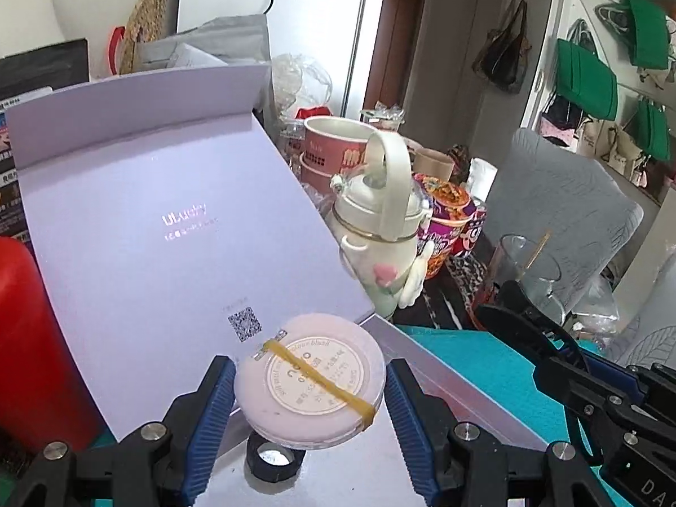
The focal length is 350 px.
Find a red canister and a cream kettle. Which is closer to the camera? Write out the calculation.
Red canister: at (24, 361), depth ≈ 14.5 cm
Cream kettle: at (378, 211), depth ≈ 27.0 cm
Depths: 14.5 < 27.0
Answer: red canister
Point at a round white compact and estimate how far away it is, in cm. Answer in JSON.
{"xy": [281, 402], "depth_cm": 10.5}
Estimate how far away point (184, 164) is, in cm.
24.9
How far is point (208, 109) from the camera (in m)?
0.268
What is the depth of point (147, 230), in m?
0.217
